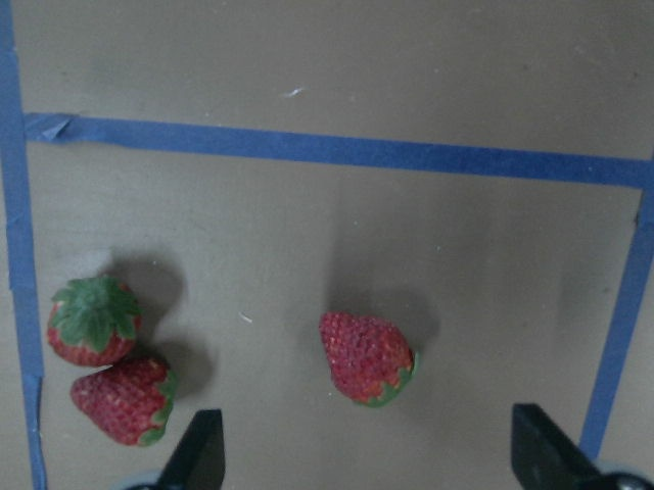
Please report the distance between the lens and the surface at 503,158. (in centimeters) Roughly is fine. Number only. 17
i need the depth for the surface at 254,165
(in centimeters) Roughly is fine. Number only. 17
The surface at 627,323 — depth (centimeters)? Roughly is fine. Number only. 19
